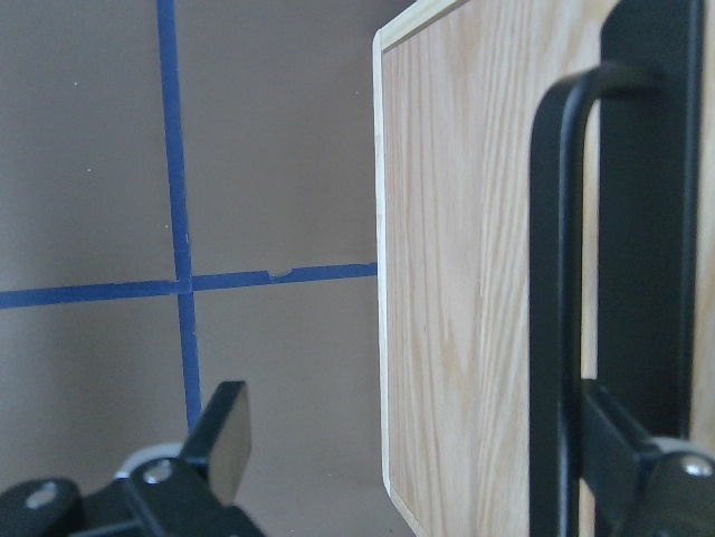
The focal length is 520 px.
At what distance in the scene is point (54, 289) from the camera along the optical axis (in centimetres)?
31.2

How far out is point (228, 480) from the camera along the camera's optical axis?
0.399 ft

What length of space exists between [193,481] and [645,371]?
12.2 cm

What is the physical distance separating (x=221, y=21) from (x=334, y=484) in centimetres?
33.0

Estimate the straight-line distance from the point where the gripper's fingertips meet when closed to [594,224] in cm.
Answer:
8.3

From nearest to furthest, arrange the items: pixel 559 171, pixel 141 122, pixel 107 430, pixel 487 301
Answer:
pixel 559 171 < pixel 487 301 < pixel 141 122 < pixel 107 430

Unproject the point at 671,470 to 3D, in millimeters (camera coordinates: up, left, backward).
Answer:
(-38, -57, -97)

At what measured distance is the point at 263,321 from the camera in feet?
1.172

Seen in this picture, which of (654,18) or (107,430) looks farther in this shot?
(107,430)

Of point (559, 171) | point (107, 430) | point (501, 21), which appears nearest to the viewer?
point (559, 171)

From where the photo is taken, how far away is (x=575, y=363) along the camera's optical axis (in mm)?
134

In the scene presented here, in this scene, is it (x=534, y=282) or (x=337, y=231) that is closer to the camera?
(x=534, y=282)

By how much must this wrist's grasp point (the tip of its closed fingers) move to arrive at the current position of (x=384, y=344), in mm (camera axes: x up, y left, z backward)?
(-17, -2, -219)

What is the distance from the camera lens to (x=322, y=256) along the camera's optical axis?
364 mm

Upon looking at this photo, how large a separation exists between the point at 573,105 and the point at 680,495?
91 mm

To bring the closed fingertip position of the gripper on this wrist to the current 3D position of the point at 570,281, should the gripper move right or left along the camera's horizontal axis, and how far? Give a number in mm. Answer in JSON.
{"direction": "right", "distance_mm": 40}

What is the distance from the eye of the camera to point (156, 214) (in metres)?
0.324

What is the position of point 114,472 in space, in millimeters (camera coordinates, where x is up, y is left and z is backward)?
(-134, 164, -339)

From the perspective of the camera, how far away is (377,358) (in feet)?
1.280

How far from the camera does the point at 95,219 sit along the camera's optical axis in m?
0.313

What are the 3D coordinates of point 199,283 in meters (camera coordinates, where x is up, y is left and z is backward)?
(-0.011, 0.109, -0.339)

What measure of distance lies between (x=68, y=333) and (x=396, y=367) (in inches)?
8.20

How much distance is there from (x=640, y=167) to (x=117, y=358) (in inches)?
12.19

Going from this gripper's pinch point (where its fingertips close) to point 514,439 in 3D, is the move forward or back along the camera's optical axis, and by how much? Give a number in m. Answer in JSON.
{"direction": "forward", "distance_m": 0.078}

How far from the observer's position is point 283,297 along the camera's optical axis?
35.9 cm

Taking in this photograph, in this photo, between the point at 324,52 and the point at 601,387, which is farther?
the point at 324,52

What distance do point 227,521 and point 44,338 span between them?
11.50 inches
